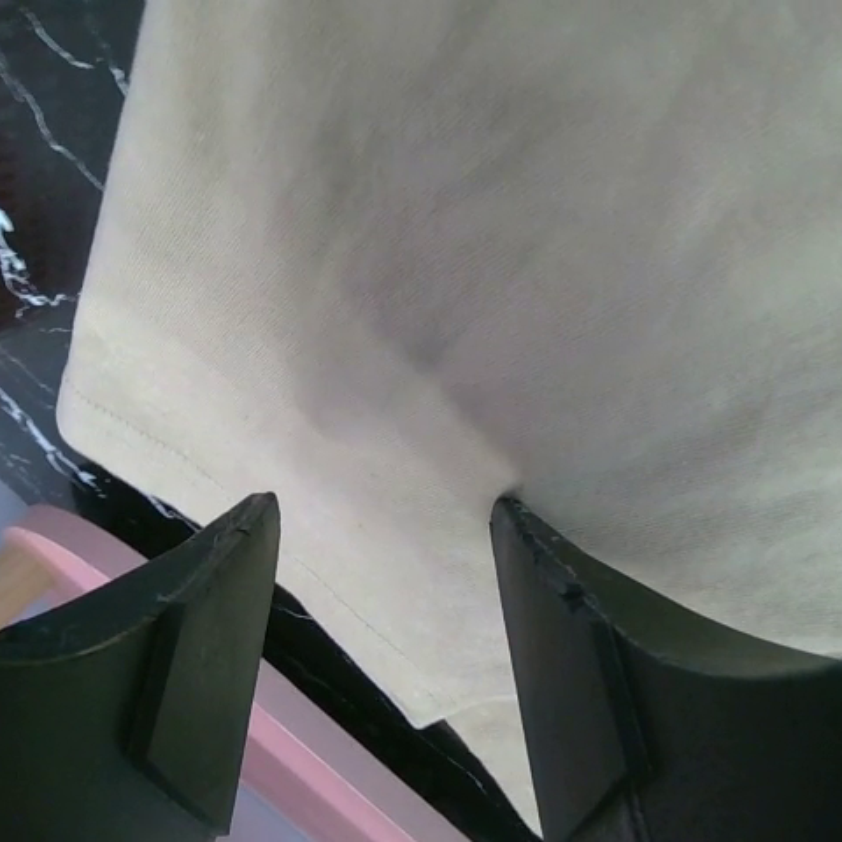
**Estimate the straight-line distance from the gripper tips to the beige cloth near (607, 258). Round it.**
7 cm.

